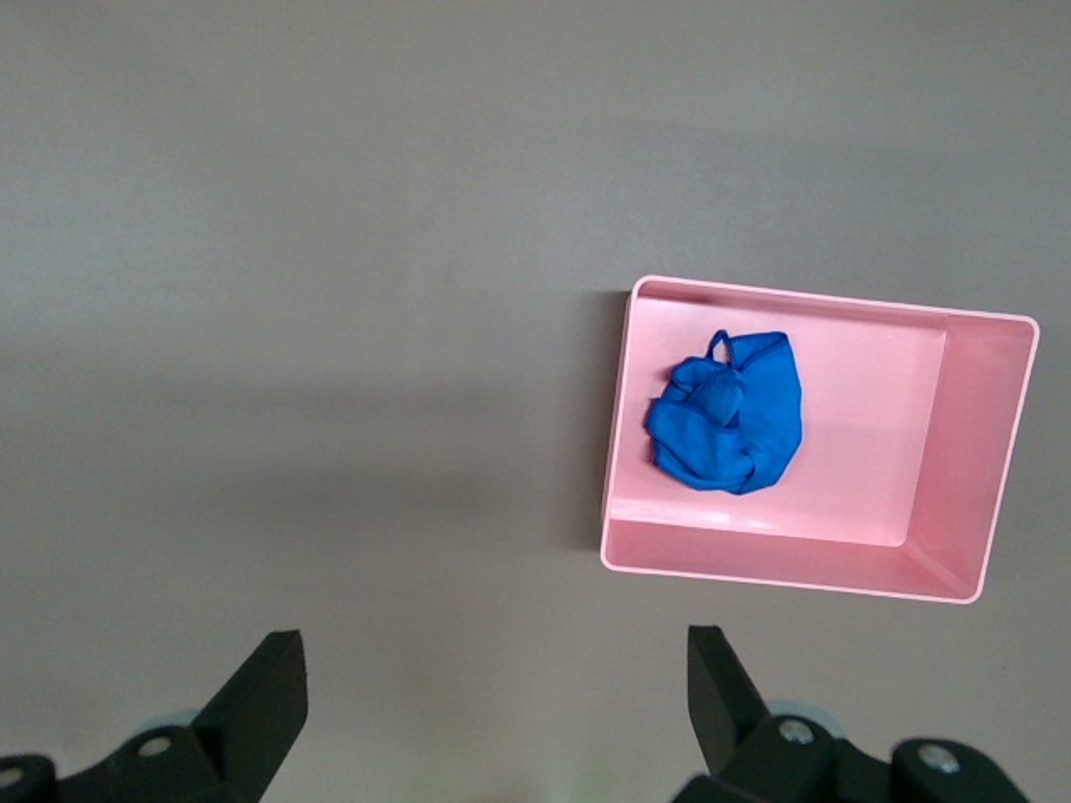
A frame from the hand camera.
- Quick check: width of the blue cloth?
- 13.9 centimeters
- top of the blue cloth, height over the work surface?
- 5.1 centimeters
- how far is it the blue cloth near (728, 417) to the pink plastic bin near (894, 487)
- 20.3 centimeters
